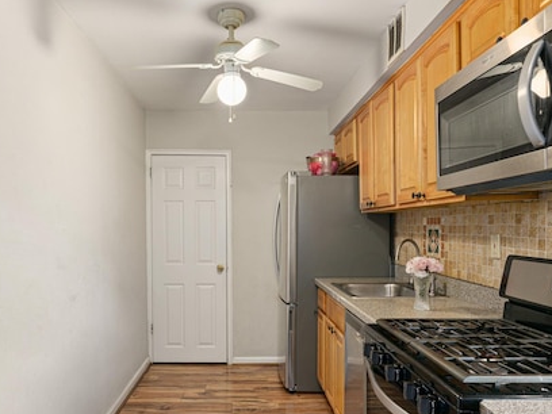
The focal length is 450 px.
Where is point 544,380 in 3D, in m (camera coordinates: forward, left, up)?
(1.33, -0.71, -0.47)

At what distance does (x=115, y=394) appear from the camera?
3.13 metres

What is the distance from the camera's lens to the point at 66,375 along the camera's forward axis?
224 centimetres

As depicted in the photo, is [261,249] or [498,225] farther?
[261,249]

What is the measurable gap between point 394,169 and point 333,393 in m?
1.51

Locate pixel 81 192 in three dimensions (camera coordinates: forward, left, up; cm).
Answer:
(251, 113, 8)

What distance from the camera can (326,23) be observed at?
2626 mm

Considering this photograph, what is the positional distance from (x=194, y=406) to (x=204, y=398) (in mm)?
176

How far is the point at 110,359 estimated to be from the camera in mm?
3021

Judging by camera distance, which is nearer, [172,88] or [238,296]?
[172,88]

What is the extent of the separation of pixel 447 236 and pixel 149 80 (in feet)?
7.77

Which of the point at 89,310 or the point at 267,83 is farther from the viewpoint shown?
the point at 267,83

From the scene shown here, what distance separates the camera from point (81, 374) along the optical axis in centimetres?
245

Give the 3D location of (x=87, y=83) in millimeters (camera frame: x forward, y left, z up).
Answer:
(2606, 1135, 745)

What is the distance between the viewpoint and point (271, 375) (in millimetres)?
4096

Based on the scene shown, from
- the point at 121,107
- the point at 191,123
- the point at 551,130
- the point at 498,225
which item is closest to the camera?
the point at 551,130

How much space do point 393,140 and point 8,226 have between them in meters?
2.18

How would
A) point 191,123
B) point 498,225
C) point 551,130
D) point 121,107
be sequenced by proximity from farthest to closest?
point 191,123
point 121,107
point 498,225
point 551,130

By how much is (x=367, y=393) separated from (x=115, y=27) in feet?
7.53

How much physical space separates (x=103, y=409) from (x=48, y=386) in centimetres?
98

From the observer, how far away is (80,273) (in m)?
2.46

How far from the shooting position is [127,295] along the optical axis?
3.53 meters

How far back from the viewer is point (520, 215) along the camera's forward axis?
7.12 feet
